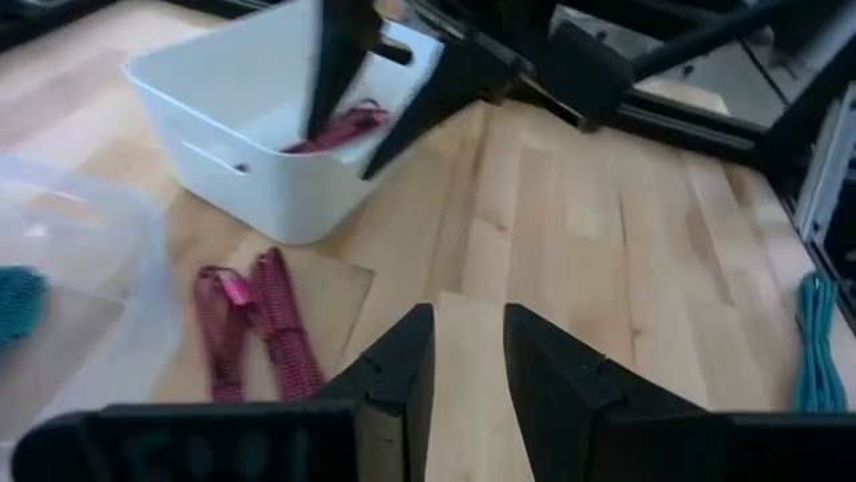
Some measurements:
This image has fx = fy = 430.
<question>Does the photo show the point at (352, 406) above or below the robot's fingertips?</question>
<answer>below</answer>
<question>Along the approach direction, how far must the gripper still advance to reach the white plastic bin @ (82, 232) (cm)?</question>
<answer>15.3 centimetres</answer>
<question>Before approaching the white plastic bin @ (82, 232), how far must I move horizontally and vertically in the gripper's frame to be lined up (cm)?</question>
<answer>22.6 centimetres left / 2.7 centimetres down</answer>
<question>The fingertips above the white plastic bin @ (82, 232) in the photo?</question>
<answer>no</answer>
